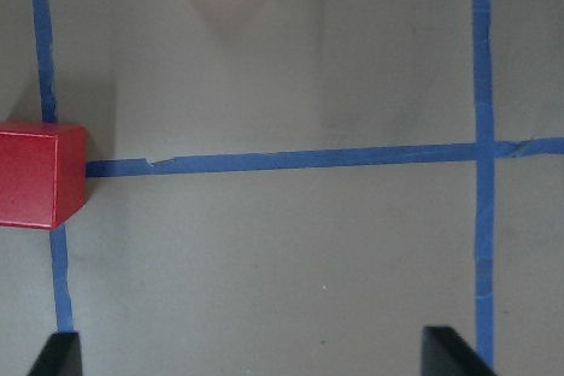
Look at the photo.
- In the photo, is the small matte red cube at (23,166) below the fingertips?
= no
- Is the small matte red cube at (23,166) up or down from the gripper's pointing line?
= up
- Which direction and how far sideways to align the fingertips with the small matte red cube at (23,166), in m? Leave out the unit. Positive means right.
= -0.102
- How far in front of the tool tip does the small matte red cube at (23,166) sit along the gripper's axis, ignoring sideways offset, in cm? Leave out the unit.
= 12.0
